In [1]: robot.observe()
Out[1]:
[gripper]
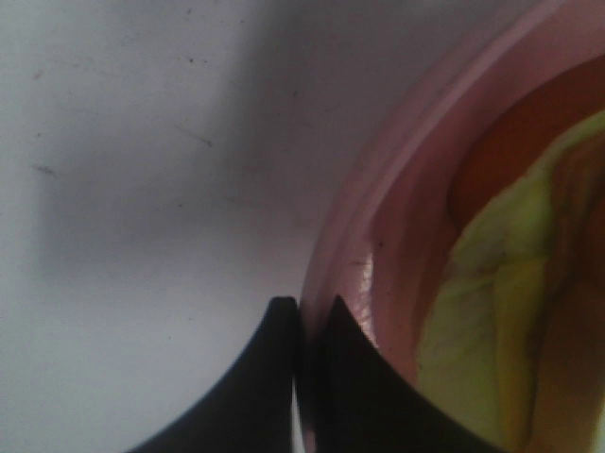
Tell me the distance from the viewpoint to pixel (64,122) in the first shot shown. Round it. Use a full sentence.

Relative to the camera, pixel (64,122) in the first shot shown sits at a depth of 13 cm.

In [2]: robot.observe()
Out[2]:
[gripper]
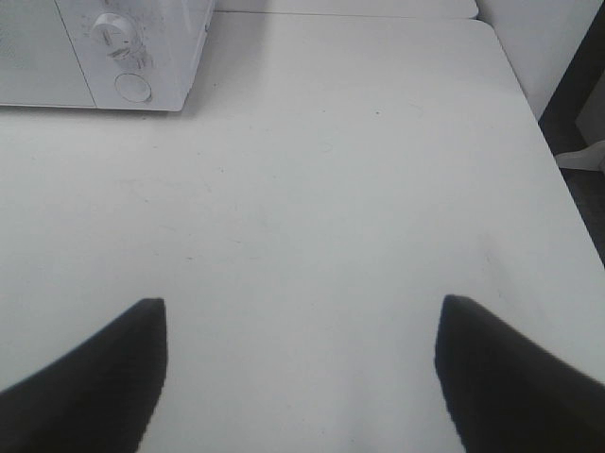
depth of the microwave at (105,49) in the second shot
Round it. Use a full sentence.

The depth of the microwave at (105,49) in the second shot is 44 cm.

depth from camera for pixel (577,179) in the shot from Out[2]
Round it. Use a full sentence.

The camera is separated from pixel (577,179) in the shot from Out[2] by 134 cm.

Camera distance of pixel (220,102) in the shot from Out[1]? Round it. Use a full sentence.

Pixel (220,102) in the shot from Out[1] is at a depth of 14 cm.

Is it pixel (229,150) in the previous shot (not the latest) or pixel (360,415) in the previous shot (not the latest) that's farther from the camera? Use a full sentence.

Checking pixel (229,150) in the previous shot (not the latest) against pixel (360,415) in the previous shot (not the latest), the farther from the camera turns out to be pixel (229,150) in the previous shot (not the latest).

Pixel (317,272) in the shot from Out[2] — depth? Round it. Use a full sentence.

Pixel (317,272) in the shot from Out[2] sits 40 cm from the camera.

